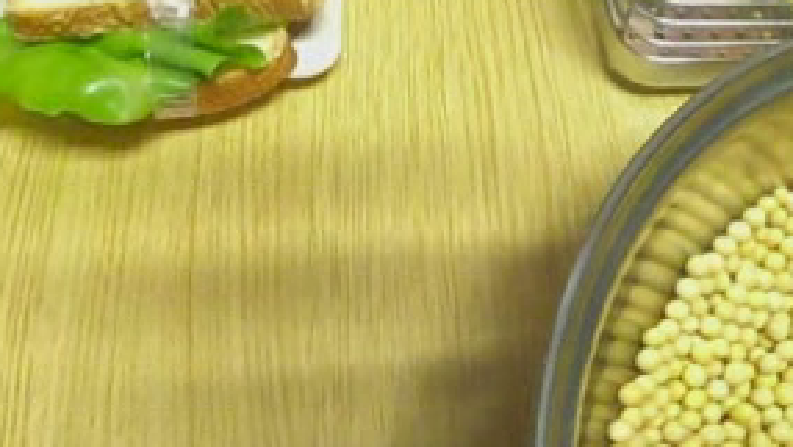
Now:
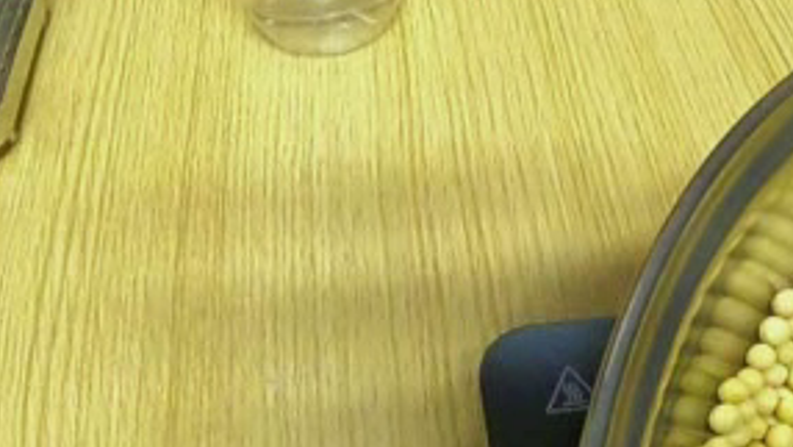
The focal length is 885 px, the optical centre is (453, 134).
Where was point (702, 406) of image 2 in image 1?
[630, 350]
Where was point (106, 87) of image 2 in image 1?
hidden
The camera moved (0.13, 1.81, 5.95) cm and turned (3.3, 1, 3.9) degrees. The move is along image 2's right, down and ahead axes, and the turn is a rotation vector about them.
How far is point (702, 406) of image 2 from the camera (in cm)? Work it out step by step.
In image 1: (630, 350)
Lens distortion: too large to triangulate
Estimated depth: about 18.0 cm
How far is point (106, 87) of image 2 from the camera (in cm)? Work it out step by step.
In image 1: hidden, so can't triangulate
Estimated depth: about 31.1 cm
